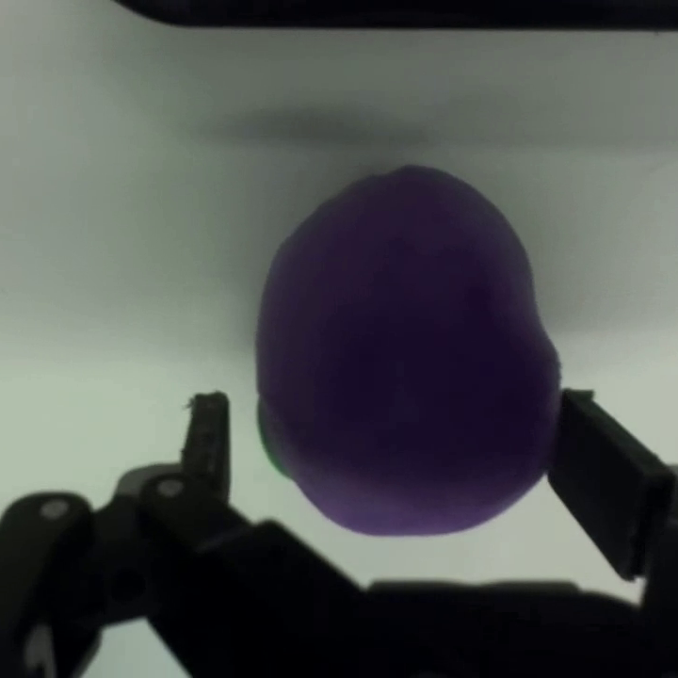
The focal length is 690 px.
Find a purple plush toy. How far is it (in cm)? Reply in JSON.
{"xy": [404, 340], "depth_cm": 12.5}
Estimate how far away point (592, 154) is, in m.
0.174
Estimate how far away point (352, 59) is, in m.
0.172
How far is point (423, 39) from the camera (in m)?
0.169
